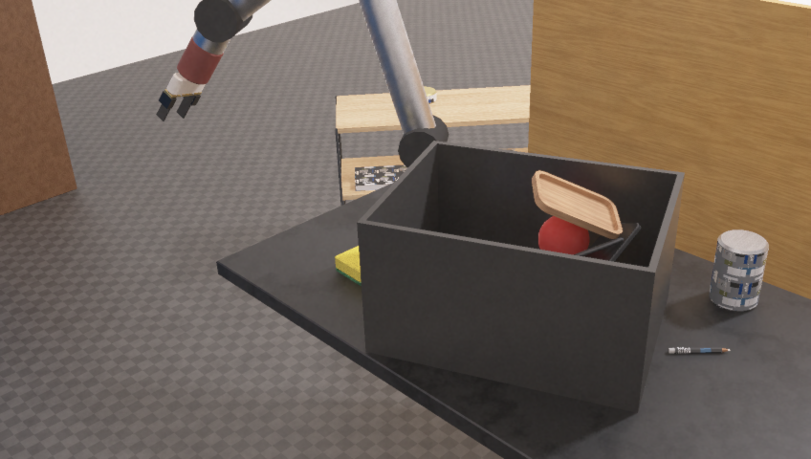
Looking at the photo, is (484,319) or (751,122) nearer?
(484,319)

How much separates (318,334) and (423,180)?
0.295m

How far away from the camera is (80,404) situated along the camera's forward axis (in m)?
2.660

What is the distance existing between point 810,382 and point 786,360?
0.171ft

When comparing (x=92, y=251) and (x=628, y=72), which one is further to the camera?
(x=92, y=251)

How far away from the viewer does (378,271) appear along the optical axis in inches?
47.80

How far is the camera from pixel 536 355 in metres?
1.177

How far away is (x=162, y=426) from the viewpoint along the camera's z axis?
2.559 m

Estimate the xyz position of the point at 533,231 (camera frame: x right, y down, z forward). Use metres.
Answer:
(0.211, 0.004, 1.427)

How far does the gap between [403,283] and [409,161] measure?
0.461 metres

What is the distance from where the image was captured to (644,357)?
1.112 meters

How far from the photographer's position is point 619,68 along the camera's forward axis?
1.849 metres

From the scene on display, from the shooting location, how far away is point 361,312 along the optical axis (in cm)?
138.7

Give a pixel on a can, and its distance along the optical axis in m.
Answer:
[738,270], 1.314 m

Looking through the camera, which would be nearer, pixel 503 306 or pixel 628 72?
pixel 503 306

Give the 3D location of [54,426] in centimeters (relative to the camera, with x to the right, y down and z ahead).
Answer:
(-104.6, 58.5, 257.5)

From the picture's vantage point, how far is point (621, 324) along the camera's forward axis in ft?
3.617

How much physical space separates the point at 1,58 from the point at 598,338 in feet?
10.604
